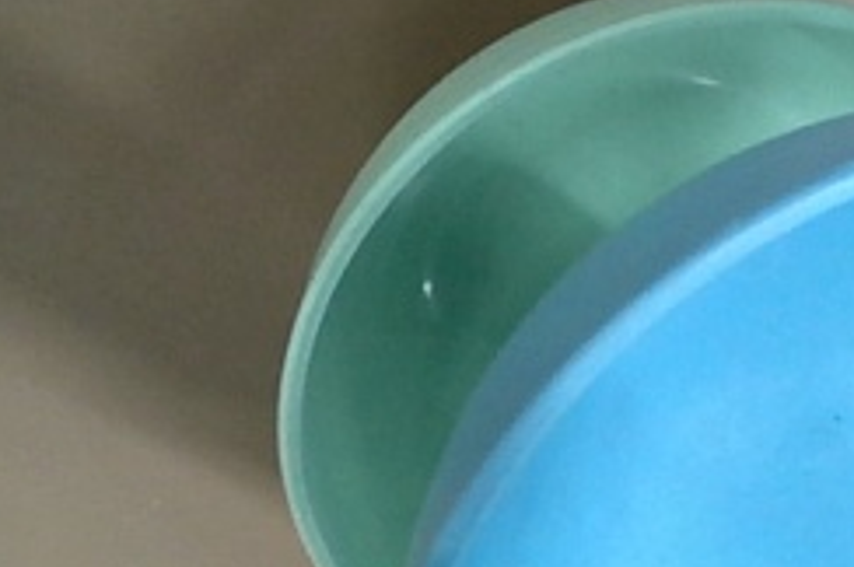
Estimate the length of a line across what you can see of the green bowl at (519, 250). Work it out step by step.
True size ≈ 10.8 cm
Edges: (282, 443), (827, 3)
Size in pixels = √((827 − 282)² + (443 − 3)²) = 700 px
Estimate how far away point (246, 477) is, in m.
0.271
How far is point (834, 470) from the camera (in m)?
0.177
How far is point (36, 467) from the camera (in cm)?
26.1
